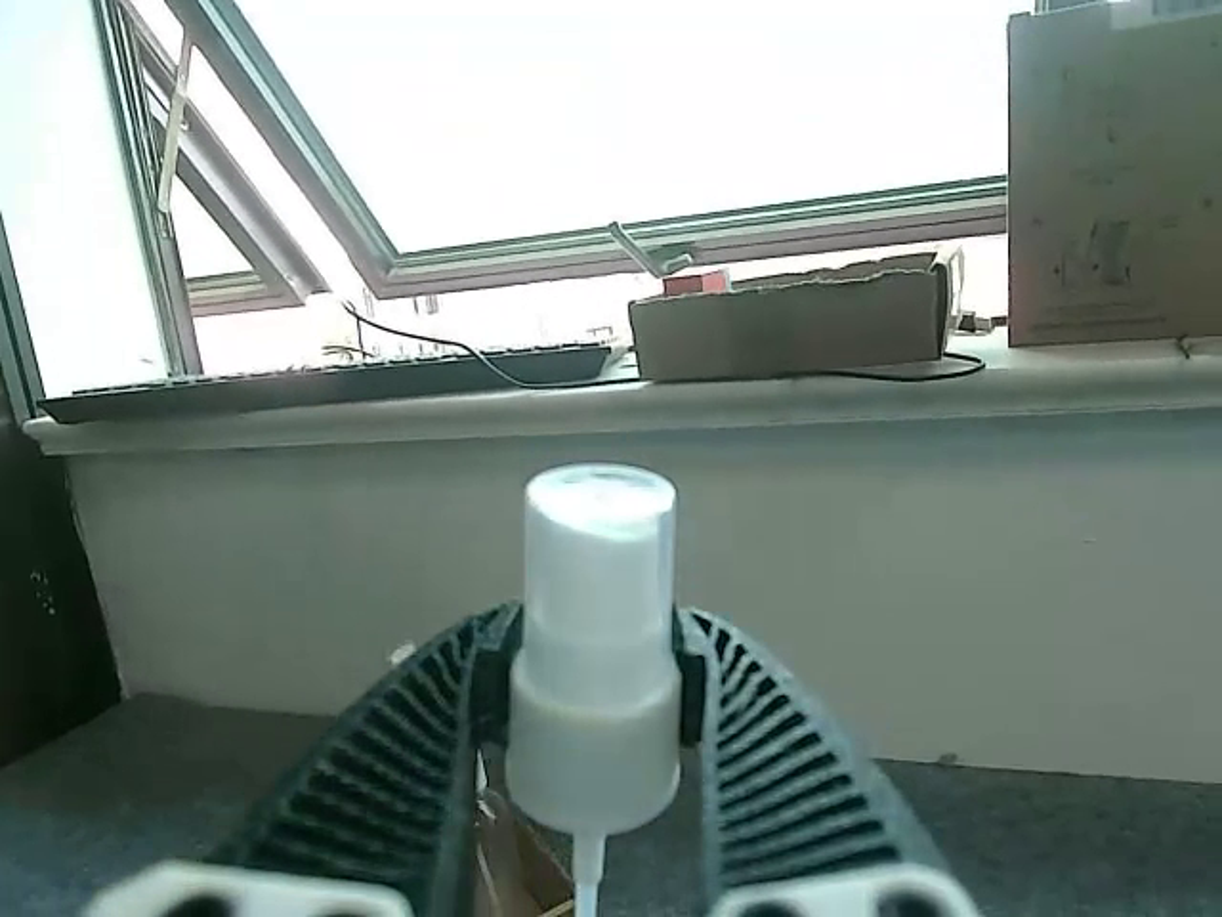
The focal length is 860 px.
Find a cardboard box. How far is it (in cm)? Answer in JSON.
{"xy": [871, 314], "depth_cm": 46.1}
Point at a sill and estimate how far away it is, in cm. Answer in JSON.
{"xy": [1148, 373], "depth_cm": 43.2}
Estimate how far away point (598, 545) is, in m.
0.109
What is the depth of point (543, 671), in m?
0.114
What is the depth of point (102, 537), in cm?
76.2
